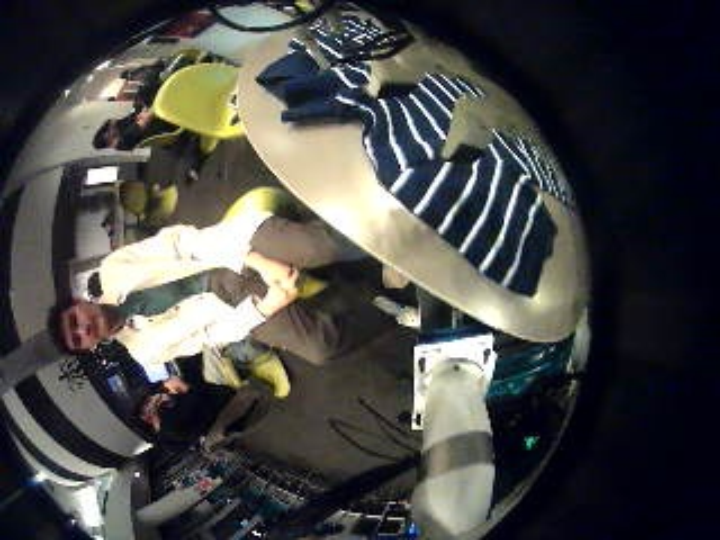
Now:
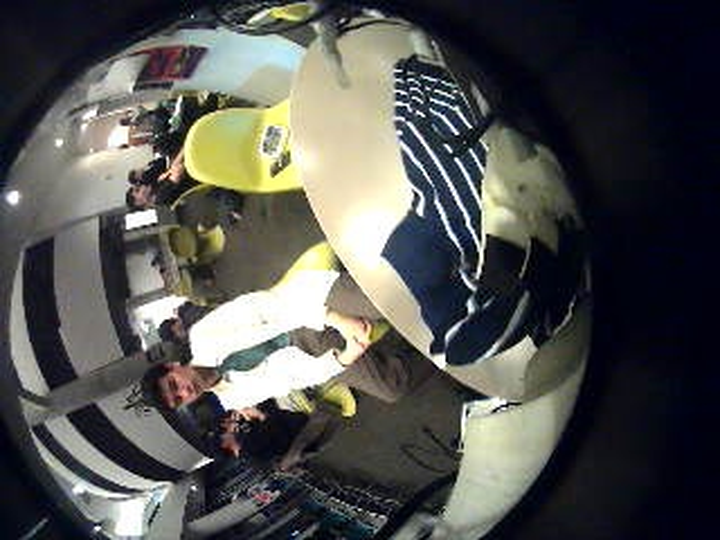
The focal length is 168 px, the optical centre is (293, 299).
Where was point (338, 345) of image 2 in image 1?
[259, 291]
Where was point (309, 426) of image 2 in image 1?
[234, 401]
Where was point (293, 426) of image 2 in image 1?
[219, 401]
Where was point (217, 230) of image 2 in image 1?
[171, 190]
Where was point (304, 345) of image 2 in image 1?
[222, 291]
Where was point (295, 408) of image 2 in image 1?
[222, 381]
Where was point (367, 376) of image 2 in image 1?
[292, 332]
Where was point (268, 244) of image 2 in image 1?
[218, 205]
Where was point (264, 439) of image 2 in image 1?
[184, 413]
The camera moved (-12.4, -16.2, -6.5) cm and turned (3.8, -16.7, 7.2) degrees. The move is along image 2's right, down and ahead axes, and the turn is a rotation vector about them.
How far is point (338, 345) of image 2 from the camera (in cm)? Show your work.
In image 1: (259, 291)
Lens distortion: small
Corrected for the turn = (259, 291) rotated by (-3.8, 16.7, -7.2) degrees = (308, 303)
Shift in y = 303 − 345 = -42 px
Pixels from centre = 303 − 299 = 4 px
Depth = (focal length × move down − pixels from centre × move ahead) ÷ shift = (168 × (-16.2) − 4 × (-6.5)) ÷ (-42) = (-2721.6 − (-26)) ÷ (-42) = -2695.6 ÷ (-42) = 64.2 cm
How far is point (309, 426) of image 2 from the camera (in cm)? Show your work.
In image 1: (234, 401)
Lens distortion: too large to triangulate
Depth by eye ≈ 100.0 cm
